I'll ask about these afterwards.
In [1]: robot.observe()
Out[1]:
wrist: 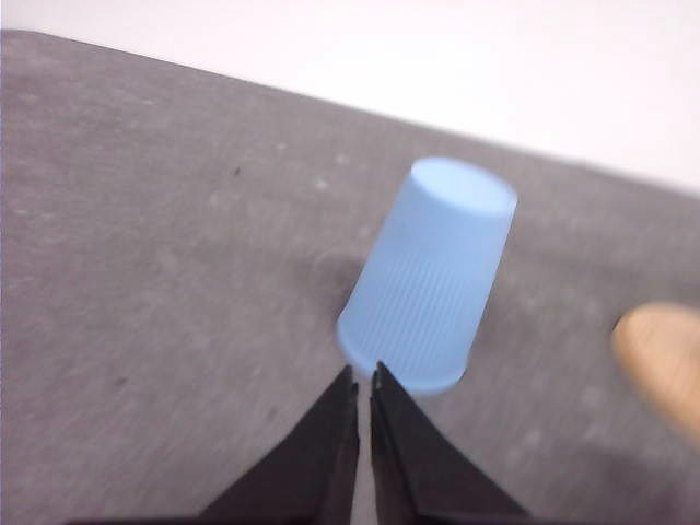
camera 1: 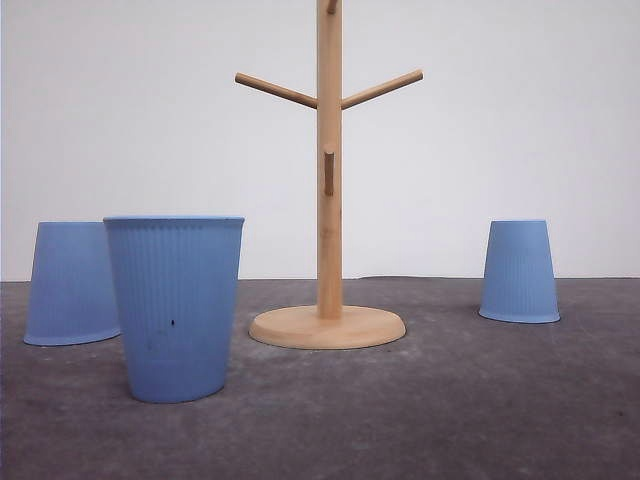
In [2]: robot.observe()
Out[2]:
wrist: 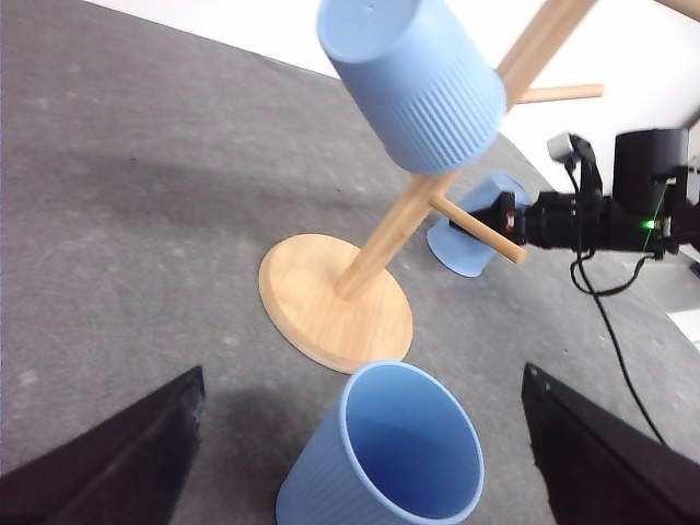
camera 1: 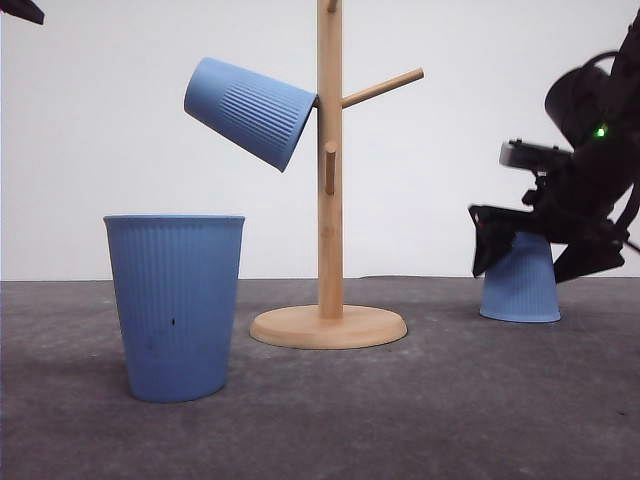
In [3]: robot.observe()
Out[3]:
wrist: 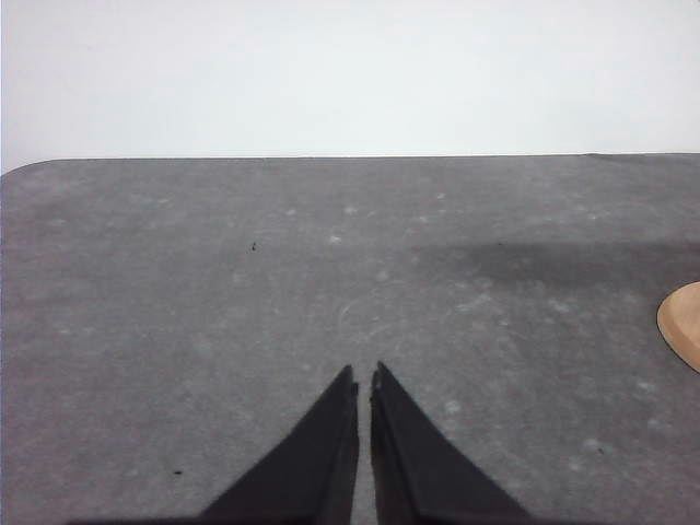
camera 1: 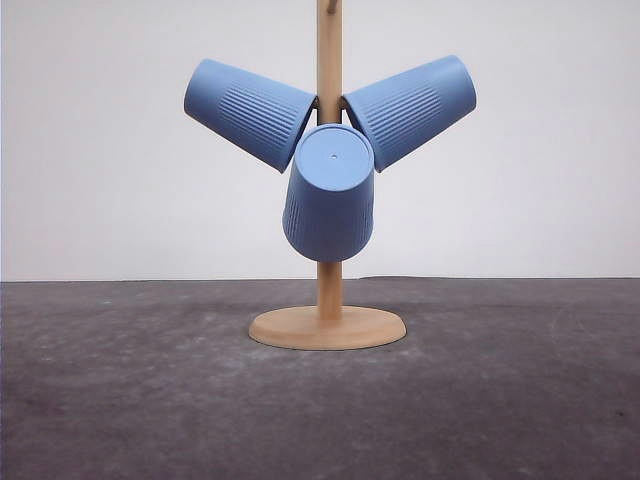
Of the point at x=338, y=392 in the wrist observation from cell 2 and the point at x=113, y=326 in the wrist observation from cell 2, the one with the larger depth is the point at x=338, y=392 in the wrist observation from cell 2.
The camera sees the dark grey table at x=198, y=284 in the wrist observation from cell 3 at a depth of 41.3 cm.
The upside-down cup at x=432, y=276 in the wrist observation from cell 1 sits 25.0 cm from the camera.
